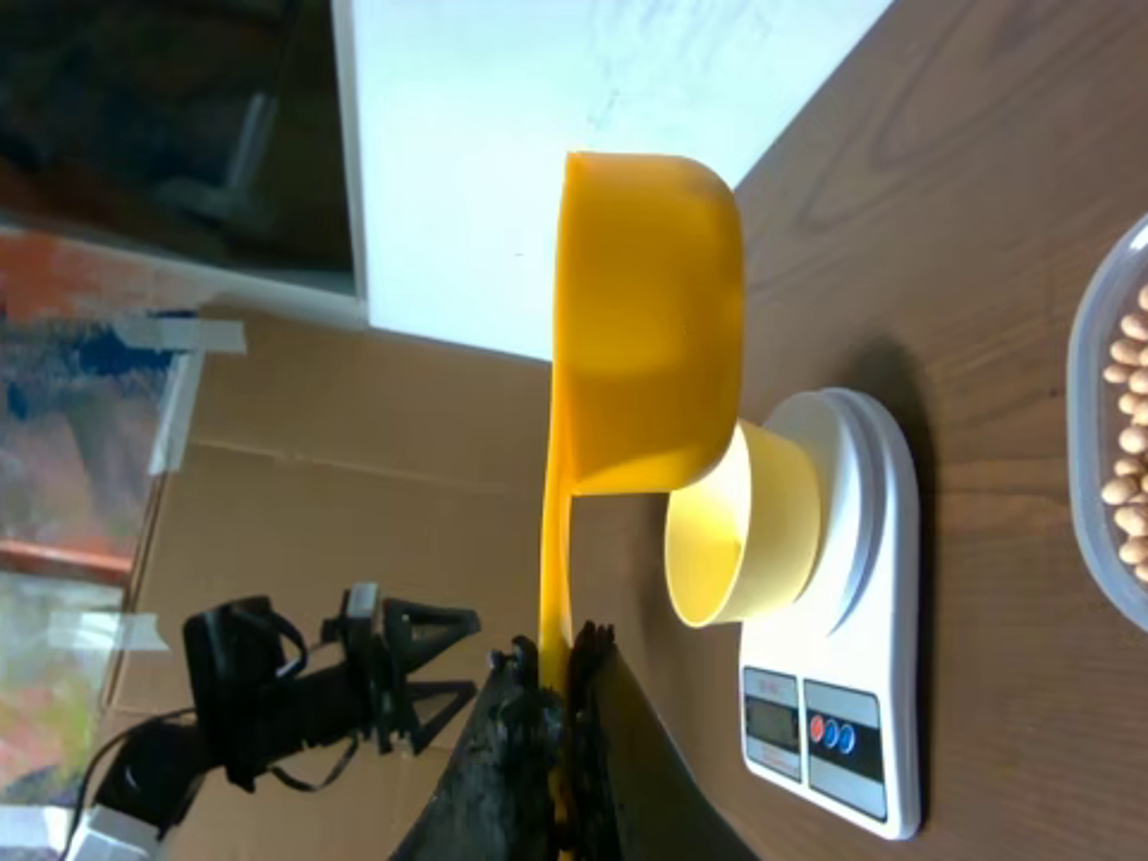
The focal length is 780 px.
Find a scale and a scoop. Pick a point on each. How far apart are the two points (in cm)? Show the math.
Scale: at (826, 649), depth ≈ 39.9 cm
Scoop: at (651, 261), depth ≈ 9.9 cm
Difference in the image plane ≈ 19.2 cm
Depth difference = 39.9 - 9.9 = 30.0 cm
Total distance = √(difference in the image plane² + depth difference²) = √(19.2² + 30.0²) = 35.6 cm
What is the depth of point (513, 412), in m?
1.234
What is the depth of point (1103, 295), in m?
0.209
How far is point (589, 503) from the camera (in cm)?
106.1
